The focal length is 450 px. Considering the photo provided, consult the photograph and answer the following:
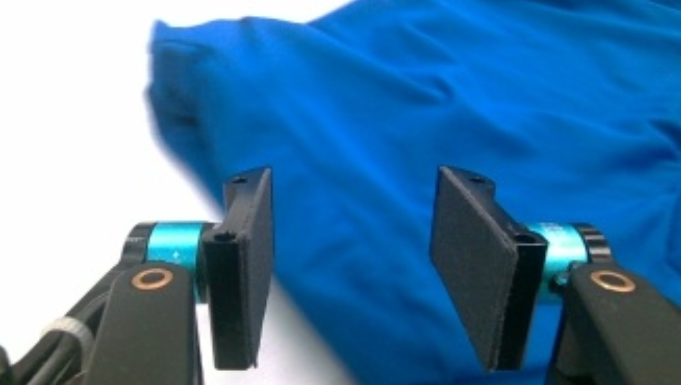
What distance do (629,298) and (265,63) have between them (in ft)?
0.549

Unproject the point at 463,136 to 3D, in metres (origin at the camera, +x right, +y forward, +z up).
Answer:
(0.053, 0.202, 0.025)

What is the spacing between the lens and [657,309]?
6.7 centimetres

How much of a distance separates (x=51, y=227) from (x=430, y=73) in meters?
0.170

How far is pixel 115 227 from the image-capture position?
145 mm

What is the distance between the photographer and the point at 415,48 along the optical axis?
8.84 inches

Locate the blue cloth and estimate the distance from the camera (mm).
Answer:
(498, 84), 219 mm

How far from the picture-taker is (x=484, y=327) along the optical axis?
0.282 feet

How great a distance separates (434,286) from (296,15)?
15.0 cm

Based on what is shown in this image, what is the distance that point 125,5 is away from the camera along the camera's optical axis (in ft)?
0.720

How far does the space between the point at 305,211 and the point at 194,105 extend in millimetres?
64

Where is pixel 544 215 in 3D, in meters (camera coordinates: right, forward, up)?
(0.083, 0.188, -0.009)

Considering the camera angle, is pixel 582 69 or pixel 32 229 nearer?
pixel 32 229

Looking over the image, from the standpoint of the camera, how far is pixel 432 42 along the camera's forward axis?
22.6 centimetres

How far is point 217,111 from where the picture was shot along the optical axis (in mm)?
178

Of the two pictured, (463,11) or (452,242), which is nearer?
(452,242)

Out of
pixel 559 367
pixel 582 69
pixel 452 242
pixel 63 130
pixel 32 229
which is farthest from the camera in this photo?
pixel 582 69

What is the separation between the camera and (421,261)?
0.531ft
